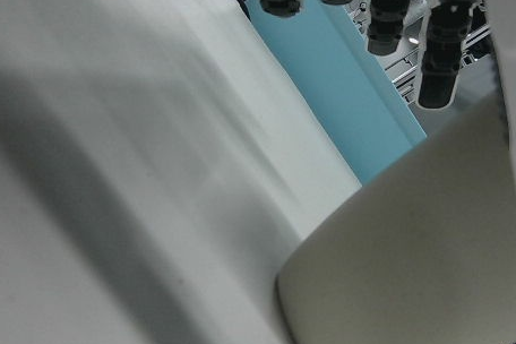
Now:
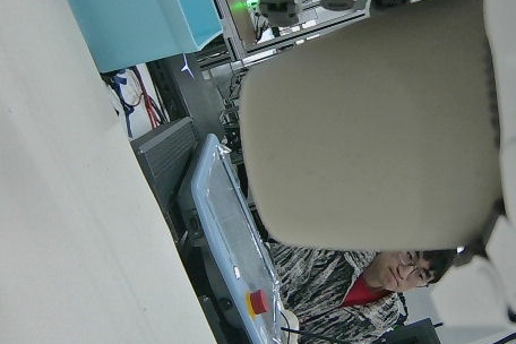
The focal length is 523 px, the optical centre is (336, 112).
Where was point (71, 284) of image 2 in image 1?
out of view
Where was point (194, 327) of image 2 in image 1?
out of view
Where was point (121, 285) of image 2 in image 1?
out of view
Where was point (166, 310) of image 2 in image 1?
out of view
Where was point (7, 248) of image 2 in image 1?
out of view
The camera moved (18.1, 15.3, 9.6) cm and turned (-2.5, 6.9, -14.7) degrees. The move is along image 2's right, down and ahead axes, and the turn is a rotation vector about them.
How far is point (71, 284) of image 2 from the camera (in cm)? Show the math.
Match in image 1: out of view, so can't triangulate
Depth ≈ 33.3 cm
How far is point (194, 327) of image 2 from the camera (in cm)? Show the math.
Match in image 1: out of view, so can't triangulate
Depth ≈ 50.0 cm
